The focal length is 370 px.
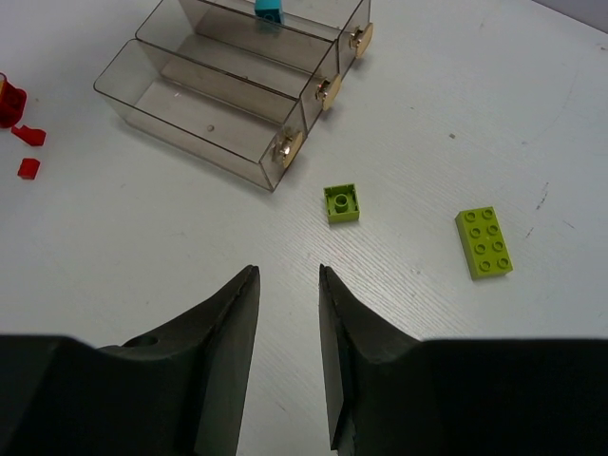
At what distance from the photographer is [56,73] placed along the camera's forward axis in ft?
1.65

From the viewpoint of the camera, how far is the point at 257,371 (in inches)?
13.60

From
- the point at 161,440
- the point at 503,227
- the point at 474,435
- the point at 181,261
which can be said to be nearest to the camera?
the point at 474,435

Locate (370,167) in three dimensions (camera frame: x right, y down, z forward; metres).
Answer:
(0.071, -0.071, 0.402)

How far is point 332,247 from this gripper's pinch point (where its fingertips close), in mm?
230

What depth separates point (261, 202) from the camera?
403 millimetres

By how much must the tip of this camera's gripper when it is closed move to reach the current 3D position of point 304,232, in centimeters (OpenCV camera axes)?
(0.6, -1.8, 23.7)

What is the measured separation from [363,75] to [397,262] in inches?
9.12

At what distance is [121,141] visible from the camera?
45.2 centimetres

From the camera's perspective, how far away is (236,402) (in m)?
0.10

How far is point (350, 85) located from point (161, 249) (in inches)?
11.27

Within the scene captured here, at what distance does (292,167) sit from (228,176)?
7.3 cm

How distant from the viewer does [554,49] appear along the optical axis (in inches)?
16.64

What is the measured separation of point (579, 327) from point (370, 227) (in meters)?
0.20

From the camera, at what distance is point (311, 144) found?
419 millimetres

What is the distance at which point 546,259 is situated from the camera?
0.35 m

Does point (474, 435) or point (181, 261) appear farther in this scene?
point (181, 261)

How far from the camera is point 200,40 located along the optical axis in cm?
49.2

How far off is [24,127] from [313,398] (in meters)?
0.46

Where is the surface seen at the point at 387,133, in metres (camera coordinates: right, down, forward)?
(0.092, -0.111, 0.413)

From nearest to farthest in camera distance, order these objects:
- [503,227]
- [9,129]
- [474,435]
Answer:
[474,435] → [503,227] → [9,129]

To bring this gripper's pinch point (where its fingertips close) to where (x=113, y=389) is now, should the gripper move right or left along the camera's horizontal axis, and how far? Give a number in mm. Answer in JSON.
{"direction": "left", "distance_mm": 16}

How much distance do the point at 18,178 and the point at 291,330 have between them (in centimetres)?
38.8

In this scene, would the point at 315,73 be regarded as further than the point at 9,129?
No

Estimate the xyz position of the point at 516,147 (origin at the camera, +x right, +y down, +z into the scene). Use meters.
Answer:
(0.224, -0.091, 0.389)

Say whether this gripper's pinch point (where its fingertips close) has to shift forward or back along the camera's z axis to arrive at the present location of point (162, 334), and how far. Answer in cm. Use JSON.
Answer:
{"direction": "back", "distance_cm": 6.8}

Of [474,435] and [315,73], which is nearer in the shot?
[474,435]
